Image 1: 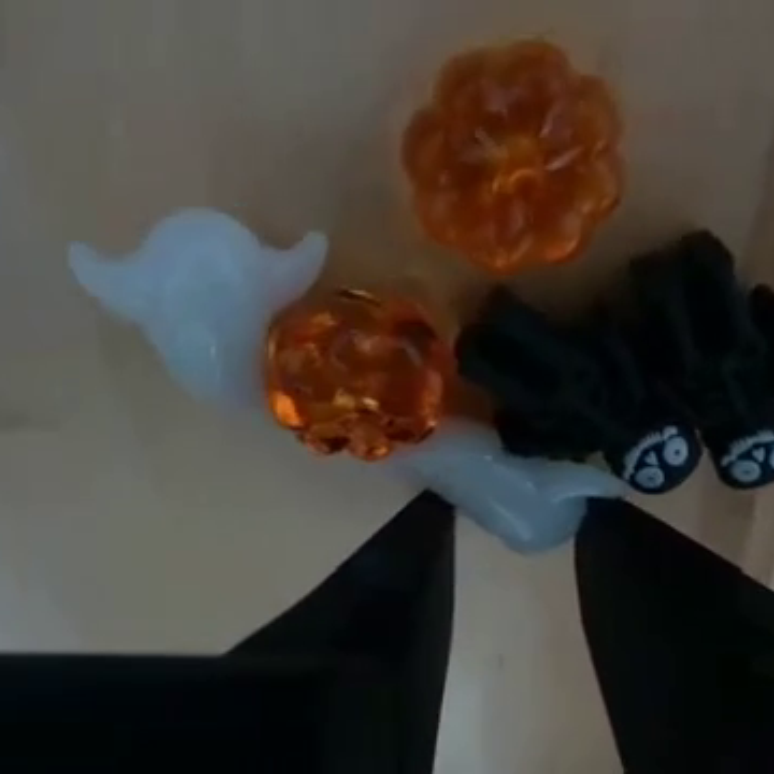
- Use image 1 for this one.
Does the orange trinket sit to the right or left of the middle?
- right
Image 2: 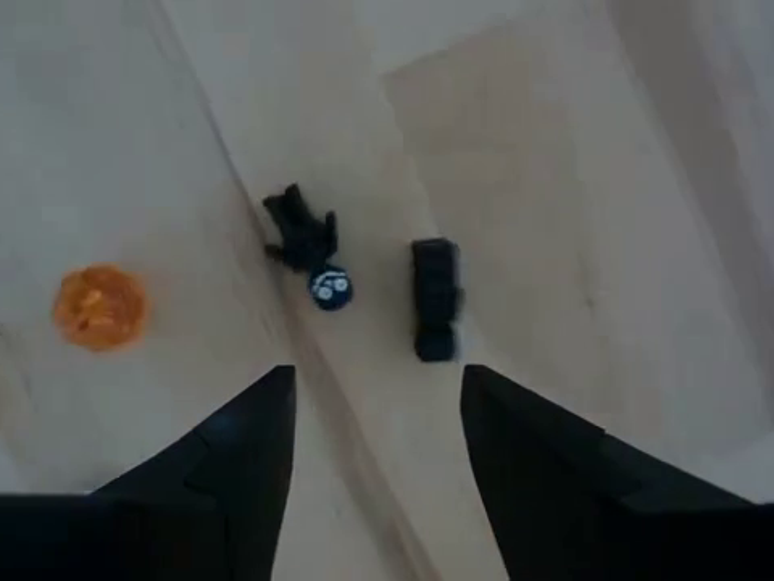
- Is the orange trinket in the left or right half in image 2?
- left
